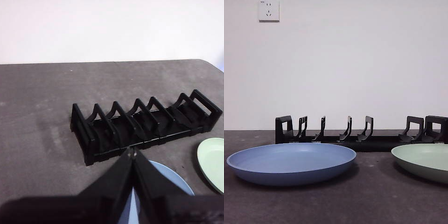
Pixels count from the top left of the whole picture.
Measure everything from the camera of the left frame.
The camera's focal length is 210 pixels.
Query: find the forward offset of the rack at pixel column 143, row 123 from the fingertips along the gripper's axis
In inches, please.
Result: 15.4 inches
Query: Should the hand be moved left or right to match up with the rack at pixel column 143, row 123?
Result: right
